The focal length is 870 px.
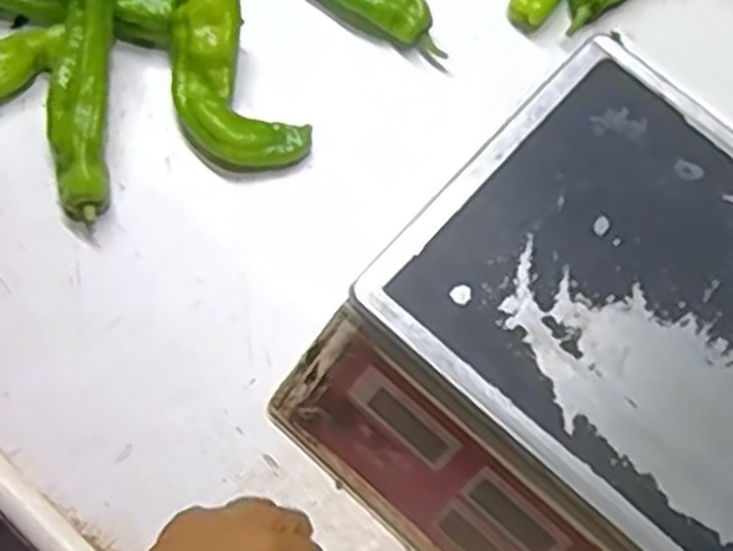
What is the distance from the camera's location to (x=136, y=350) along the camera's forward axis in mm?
573

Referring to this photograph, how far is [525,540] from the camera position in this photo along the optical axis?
1.654ft

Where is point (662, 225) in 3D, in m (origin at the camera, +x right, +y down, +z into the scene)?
(0.168, -0.028, 0.513)

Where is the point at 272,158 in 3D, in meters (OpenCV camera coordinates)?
(-0.066, -0.081, 0.610)

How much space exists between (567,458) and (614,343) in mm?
71

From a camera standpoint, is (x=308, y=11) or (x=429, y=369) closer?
(x=429, y=369)

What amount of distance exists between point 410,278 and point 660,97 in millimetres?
186

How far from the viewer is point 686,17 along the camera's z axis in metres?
0.69

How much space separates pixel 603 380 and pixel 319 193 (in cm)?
24.4

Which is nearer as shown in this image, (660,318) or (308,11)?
(660,318)

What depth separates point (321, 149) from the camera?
636 mm

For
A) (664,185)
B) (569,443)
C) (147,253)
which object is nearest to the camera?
(569,443)

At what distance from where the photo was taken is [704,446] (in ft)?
1.57

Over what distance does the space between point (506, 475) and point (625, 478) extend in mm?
63

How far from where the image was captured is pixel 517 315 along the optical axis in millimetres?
492

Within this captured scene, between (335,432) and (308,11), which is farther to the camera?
(308,11)

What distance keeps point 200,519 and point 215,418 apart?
101mm

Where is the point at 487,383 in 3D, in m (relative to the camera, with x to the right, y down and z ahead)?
(0.066, 0.059, 0.478)

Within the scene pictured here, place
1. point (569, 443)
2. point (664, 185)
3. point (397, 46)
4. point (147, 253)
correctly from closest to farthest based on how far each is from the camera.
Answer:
point (569, 443) → point (664, 185) → point (147, 253) → point (397, 46)

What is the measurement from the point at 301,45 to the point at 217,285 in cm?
19.5

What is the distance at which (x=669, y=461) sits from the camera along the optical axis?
1.559 ft

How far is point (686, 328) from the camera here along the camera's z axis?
0.50m

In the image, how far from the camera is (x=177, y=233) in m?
0.60
